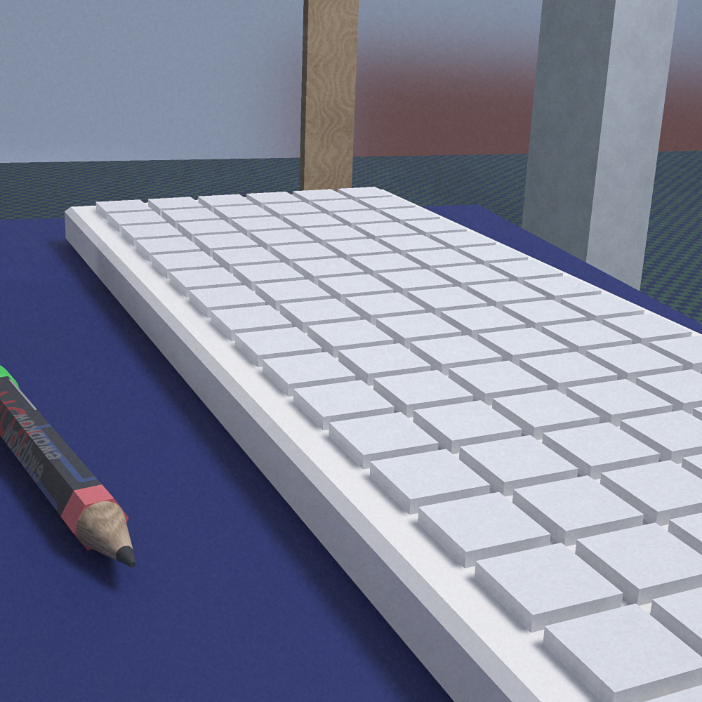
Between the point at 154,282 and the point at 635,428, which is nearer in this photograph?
the point at 635,428

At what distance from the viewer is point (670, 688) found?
0.148 meters

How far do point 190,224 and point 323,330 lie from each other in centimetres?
11.5

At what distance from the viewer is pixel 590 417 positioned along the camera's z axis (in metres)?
0.230

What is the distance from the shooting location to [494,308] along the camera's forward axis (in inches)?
11.72

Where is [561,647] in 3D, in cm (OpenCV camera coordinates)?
(2.9, 4.1, 15.4)

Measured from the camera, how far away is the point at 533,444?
216 mm

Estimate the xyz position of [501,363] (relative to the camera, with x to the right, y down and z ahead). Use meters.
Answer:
(0.035, 0.003, 0.257)

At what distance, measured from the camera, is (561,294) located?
312 millimetres

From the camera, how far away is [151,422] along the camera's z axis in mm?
260

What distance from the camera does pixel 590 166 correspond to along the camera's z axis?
2777 mm

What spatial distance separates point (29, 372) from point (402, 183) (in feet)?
13.362

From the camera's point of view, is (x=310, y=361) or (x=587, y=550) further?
(x=310, y=361)

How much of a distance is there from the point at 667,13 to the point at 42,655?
2.758m

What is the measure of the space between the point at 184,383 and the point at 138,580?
0.308 feet

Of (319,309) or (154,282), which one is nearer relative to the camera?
(319,309)

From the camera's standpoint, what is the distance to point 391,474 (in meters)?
0.201
